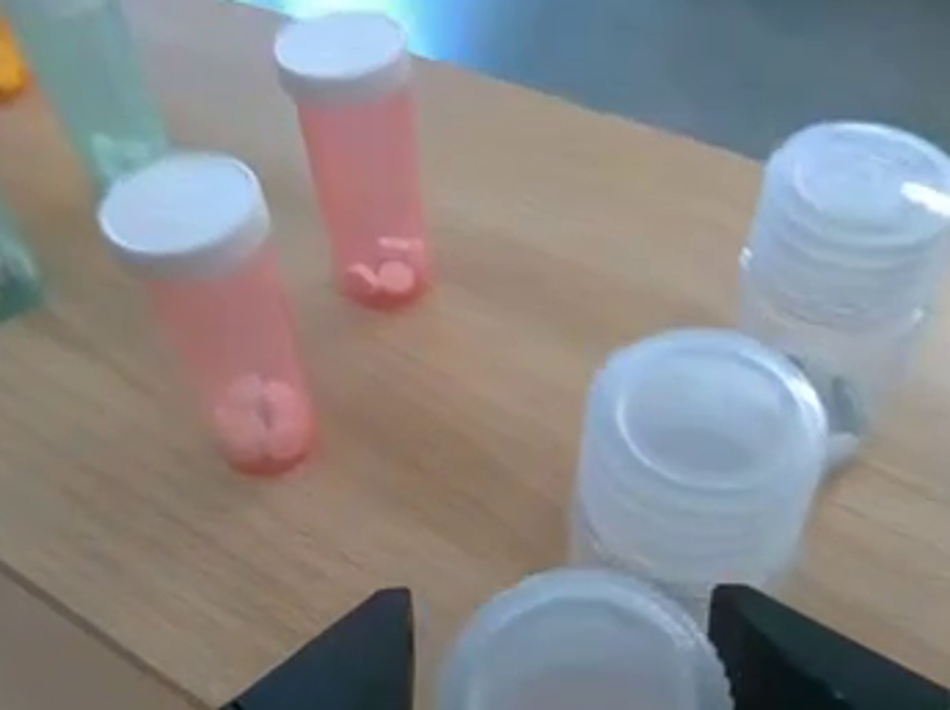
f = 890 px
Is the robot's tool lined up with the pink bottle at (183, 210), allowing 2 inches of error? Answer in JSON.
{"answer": false}
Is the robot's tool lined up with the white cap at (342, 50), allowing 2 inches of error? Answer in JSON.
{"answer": false}
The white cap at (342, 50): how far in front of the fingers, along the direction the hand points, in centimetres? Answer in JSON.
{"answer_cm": 9.3}
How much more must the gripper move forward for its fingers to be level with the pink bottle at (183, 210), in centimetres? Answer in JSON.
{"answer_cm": 5.5}
